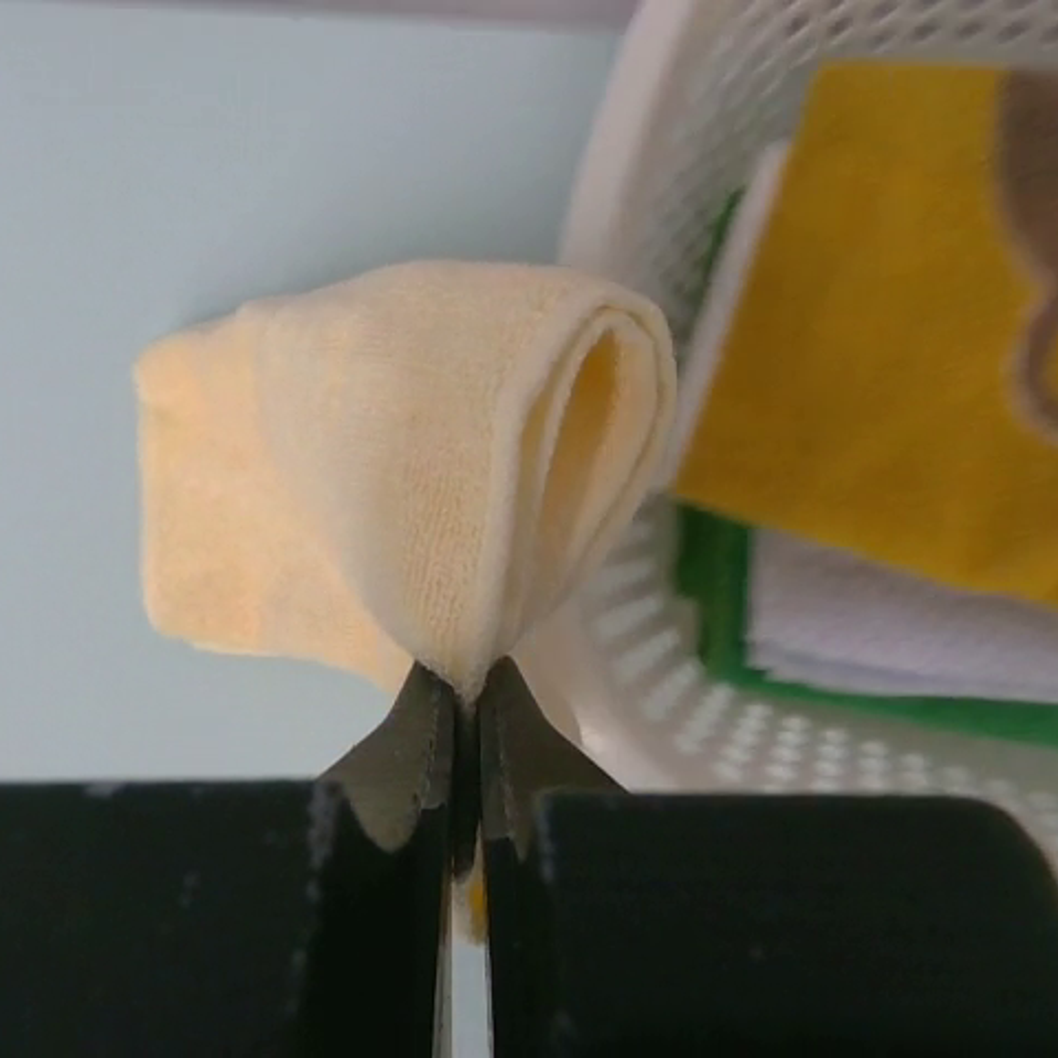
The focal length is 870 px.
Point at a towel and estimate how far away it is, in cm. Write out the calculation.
Location: (933, 397)
Opposite edges: (920, 574), (983, 69)
Span in the image = √((983 − 920)² + (574 − 69)²) = 509 px
Real span ≈ 10.9 cm
Distance from the camera = focal length × real span ÷ span in the image = 870 × 10.9 ÷ 509 = 18.6 cm
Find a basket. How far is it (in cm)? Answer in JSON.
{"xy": [708, 87], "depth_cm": 20.2}
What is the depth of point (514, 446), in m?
0.143
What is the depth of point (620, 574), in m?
0.226
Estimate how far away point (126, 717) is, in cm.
34.5
